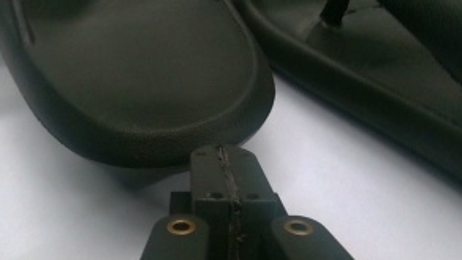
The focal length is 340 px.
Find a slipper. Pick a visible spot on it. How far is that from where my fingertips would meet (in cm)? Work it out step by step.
Where the fingertips would meet: at (228, 185), depth ≈ 11.2 cm
Slipper: at (135, 62), depth ≈ 12.7 cm
Forward = object depth - fingertip depth = 12.7 - 11.2 = 1.5 cm
Right of the fingertips ≈ -3.3 cm
Down from the fingertips ≈ -4.5 cm
Straight-line distance = √(forward² + right² + down²) = √(1.5² + (-3.3)² + (-4.5)²) = 5.8 cm
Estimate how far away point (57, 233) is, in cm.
12.9
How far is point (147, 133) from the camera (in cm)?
10.0
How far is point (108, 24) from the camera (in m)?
0.142
